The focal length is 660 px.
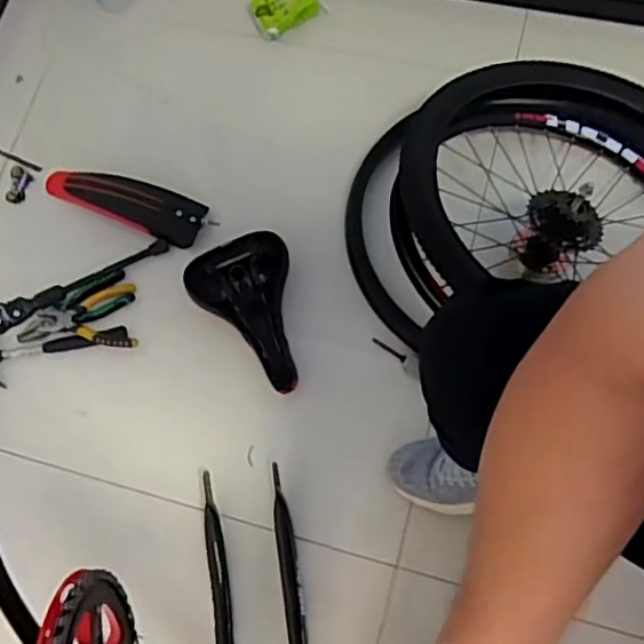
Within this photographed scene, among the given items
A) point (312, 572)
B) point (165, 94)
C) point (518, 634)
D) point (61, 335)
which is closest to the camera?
point (518, 634)

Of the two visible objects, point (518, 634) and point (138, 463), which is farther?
point (138, 463)

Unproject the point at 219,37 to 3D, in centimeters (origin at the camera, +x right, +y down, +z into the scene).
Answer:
(-17.7, -48.2, 115.8)

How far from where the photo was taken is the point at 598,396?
1.100ft

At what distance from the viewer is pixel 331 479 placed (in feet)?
3.071

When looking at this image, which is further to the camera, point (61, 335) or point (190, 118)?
point (190, 118)

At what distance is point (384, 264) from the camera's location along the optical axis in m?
0.960

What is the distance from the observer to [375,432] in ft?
3.101

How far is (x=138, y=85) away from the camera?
117.0 centimetres

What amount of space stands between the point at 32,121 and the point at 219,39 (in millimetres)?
345

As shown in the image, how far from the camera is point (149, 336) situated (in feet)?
3.292

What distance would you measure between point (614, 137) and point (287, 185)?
553mm

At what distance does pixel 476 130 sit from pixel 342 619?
29.63 inches

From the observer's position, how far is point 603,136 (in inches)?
41.49

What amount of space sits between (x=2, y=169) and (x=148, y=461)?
1.791 feet

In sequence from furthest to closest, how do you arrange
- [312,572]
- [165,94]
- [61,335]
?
1. [165,94]
2. [61,335]
3. [312,572]

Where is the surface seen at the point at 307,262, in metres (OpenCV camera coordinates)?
(-0.024, -0.089, 1.016)

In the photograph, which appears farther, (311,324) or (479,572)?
(311,324)

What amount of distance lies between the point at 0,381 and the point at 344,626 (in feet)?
2.043

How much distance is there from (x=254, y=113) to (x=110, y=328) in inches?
18.76

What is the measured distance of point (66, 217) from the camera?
111.0cm

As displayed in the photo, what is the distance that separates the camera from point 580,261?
0.949 m

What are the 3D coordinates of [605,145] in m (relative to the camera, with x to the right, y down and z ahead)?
(0.438, -0.271, 1.065)
